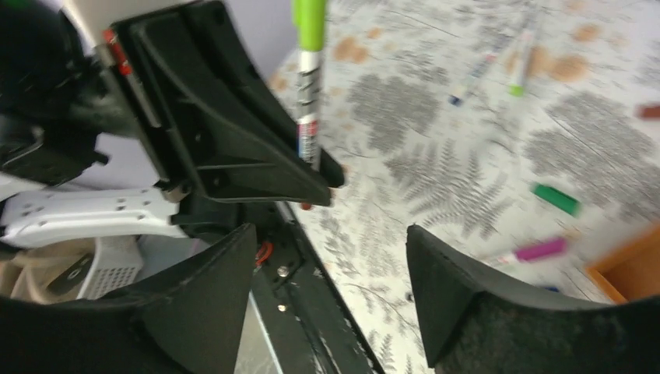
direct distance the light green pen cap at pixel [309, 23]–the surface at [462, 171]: 0.287 m
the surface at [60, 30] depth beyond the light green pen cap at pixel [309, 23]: 0.060 m
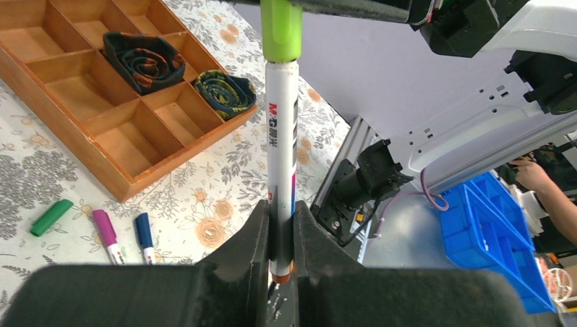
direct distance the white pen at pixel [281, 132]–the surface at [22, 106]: 0.393 m
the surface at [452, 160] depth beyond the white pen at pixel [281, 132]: 0.689 m
